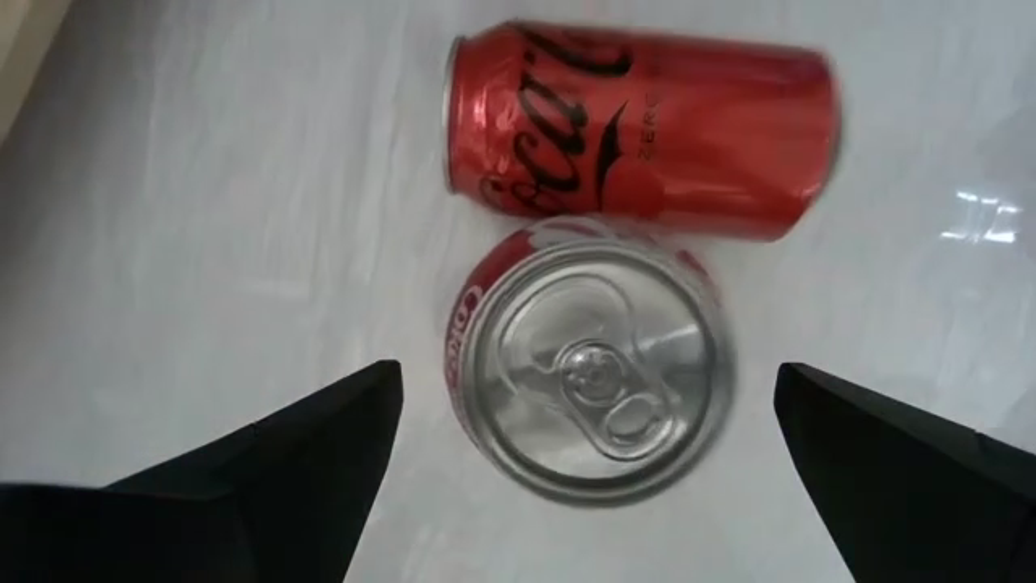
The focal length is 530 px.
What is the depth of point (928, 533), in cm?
6.9
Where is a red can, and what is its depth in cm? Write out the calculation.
Position in the image: (664, 128)
Edges: (443, 110), (835, 148)
Apparent size = √((835 − 443)² + (148 − 110)²) = 394 px
Actual size ≈ 11.6 cm
Depth = focal length × actual size ÷ apparent size = 530 × 11.6 ÷ 394 = 15.6 cm
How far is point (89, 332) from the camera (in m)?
0.227
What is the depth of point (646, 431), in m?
0.133
